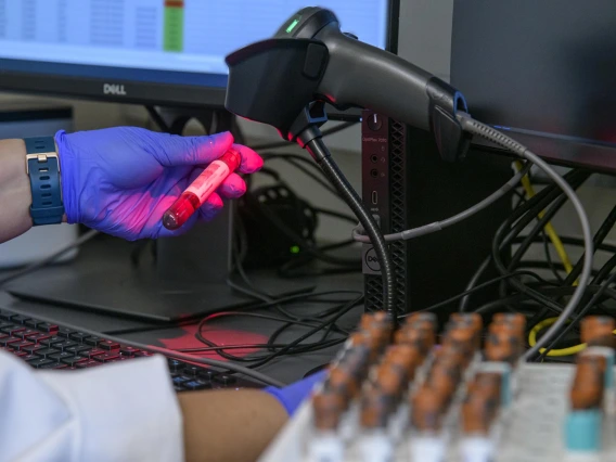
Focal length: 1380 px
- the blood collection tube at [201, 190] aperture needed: 1.7 cm
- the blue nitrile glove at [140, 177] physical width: 9.2 cm
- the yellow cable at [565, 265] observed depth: 120.6 cm
